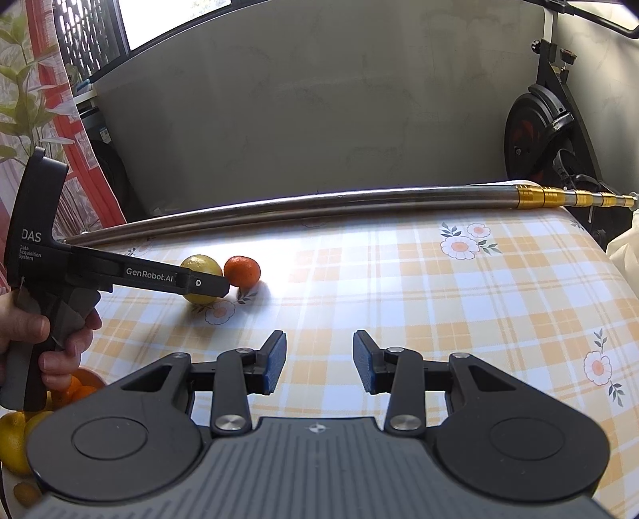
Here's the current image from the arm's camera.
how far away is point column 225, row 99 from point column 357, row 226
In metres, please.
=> About 1.193 m
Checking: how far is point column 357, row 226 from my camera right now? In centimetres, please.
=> About 33.3 cm
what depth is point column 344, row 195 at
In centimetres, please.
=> About 34.2 cm
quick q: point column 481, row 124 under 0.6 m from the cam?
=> No
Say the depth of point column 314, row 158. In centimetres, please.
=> About 132.3 cm
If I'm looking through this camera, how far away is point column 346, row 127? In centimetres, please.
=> About 120.3 cm
